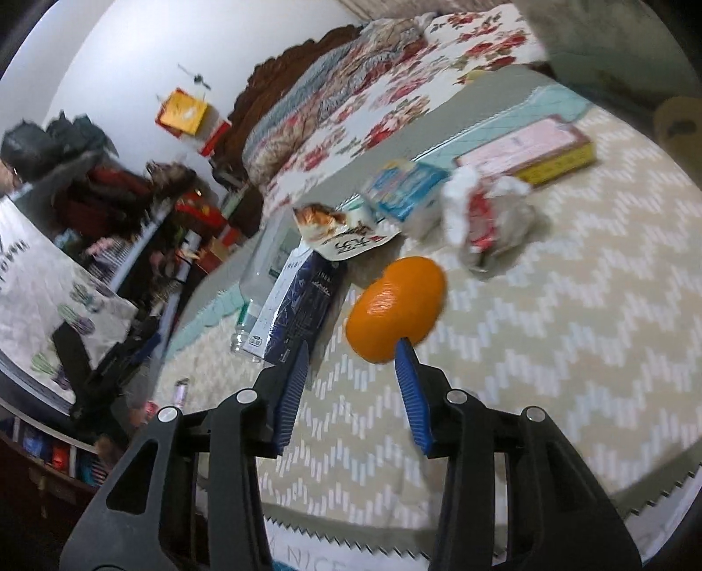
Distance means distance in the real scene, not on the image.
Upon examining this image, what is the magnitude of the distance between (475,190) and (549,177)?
8.2 cm

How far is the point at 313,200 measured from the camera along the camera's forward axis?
1.533 feet

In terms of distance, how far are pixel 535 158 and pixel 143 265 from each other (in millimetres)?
1925

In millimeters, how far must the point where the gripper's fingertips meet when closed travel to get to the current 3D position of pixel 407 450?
73

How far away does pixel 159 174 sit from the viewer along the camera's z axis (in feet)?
5.462

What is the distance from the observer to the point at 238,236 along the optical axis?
2.022 m

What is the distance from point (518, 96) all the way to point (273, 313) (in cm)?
38.1

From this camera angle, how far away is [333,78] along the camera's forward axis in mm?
1367

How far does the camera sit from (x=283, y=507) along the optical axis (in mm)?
164

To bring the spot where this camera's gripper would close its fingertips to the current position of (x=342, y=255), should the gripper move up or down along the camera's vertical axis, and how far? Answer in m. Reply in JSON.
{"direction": "up", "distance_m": 0.059}

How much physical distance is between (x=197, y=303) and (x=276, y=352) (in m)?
0.587

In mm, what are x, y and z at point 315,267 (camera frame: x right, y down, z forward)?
(-33, -13, 244)

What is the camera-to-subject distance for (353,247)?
235 millimetres

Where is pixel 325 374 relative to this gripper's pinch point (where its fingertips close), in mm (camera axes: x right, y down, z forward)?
(-22, 40, 88)

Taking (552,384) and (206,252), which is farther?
(206,252)

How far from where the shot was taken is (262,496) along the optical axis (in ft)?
0.595

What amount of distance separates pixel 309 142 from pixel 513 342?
1307 mm

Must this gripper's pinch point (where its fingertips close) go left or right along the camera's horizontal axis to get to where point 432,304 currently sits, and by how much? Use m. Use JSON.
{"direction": "right", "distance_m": 0.053}

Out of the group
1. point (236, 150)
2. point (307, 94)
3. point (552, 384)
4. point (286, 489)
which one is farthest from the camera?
point (236, 150)

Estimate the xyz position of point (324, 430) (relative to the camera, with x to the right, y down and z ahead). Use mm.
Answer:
(-20, 114, 185)

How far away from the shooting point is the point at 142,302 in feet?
4.016

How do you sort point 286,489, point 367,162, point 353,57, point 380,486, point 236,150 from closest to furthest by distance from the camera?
point 380,486
point 286,489
point 367,162
point 353,57
point 236,150

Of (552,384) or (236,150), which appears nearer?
(552,384)

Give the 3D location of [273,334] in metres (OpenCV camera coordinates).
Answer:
(-0.064, 0.043, 0.215)

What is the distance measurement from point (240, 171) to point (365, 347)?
2.333 meters

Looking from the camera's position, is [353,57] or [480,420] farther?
[353,57]

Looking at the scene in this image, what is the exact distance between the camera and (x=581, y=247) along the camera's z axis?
123mm
